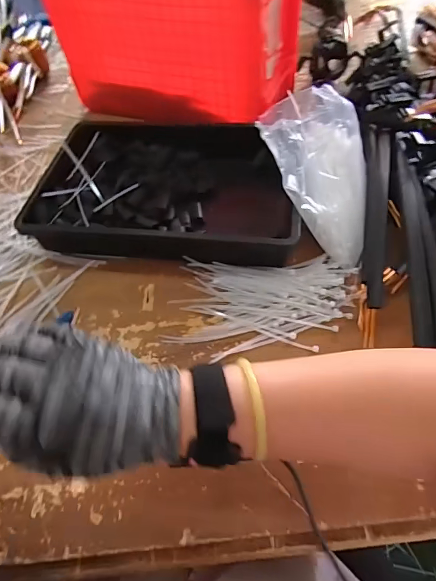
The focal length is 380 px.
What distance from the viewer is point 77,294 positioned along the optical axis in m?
0.50

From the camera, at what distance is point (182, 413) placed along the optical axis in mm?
247

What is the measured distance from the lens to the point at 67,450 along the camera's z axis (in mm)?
220

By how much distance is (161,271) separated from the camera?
1.673ft

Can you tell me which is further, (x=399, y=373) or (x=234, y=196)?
(x=234, y=196)

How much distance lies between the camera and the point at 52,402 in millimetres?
217

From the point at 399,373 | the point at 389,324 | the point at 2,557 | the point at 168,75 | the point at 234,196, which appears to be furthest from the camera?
the point at 168,75

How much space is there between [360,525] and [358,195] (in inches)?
14.68

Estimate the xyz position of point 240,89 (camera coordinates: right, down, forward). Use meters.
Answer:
(0.035, -0.318, 0.599)

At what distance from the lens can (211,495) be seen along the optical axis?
35.3 cm

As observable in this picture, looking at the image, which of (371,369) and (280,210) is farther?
(280,210)

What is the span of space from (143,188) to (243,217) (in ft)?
0.51

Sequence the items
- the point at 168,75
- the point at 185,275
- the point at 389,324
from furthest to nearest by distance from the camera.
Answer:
the point at 168,75
the point at 185,275
the point at 389,324

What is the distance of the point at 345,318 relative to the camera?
444mm

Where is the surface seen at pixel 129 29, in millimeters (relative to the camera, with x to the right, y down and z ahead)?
(-138, -406, 588)

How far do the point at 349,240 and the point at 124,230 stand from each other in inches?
11.54

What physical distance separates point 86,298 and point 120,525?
0.27 meters

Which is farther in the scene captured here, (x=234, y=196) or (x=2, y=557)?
(x=234, y=196)

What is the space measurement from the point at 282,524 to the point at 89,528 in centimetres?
17.6

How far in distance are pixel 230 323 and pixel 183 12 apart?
0.45 m

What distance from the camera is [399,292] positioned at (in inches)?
17.68

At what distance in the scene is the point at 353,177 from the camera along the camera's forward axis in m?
0.50

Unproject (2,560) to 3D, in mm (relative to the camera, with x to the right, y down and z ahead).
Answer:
(-195, 244, 342)
